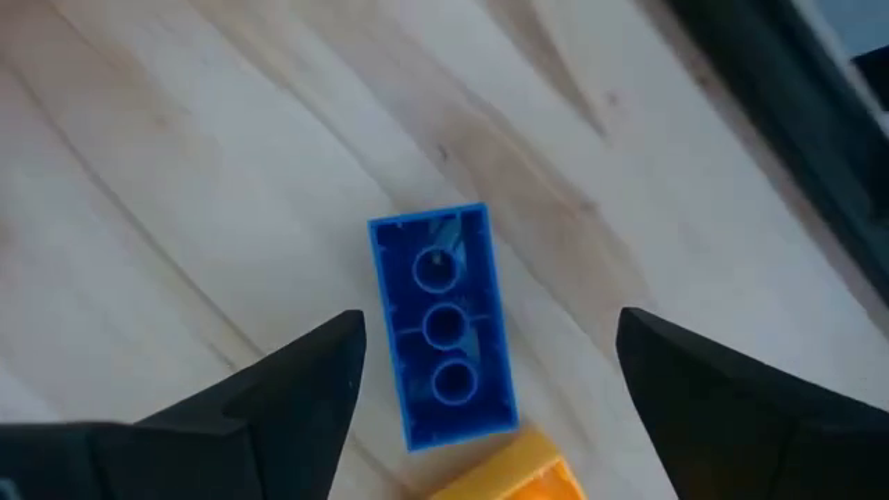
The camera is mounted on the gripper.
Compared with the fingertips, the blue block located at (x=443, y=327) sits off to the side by 1.2 cm left.
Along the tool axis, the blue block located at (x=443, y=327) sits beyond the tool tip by 1.1 cm.
